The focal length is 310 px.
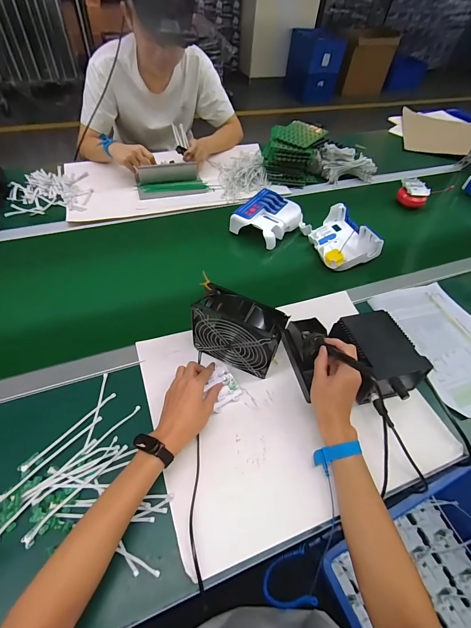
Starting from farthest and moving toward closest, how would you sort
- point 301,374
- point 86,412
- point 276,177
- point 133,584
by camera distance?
point 276,177, point 301,374, point 86,412, point 133,584

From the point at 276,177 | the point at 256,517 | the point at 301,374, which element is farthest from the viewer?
the point at 276,177

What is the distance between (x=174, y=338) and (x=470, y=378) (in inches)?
22.78

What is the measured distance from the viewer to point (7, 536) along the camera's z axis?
1.342ft

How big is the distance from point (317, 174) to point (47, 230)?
32.96 inches

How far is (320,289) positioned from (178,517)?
614mm

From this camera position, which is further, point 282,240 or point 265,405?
point 282,240

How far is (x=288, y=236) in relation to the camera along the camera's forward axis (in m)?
0.843

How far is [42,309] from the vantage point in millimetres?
896

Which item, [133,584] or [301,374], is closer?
[133,584]

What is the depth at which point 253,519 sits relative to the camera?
450 mm

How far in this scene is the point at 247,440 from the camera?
1.683ft

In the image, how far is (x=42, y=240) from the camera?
815mm

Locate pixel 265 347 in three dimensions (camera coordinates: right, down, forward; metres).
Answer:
(0.048, 0.054, 0.502)

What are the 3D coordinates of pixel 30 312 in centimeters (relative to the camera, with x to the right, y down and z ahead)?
(-58.6, -0.5, 88.9)

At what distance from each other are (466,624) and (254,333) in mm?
736

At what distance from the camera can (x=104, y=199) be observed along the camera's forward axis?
2.883 ft

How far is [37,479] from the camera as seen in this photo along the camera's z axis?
0.448 metres

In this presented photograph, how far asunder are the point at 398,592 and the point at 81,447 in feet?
1.515

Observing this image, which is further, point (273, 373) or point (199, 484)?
point (273, 373)

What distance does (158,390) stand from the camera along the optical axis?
55.3 centimetres

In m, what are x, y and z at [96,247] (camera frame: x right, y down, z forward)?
(-0.381, -0.184, 0.856)

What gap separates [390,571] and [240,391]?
0.307m
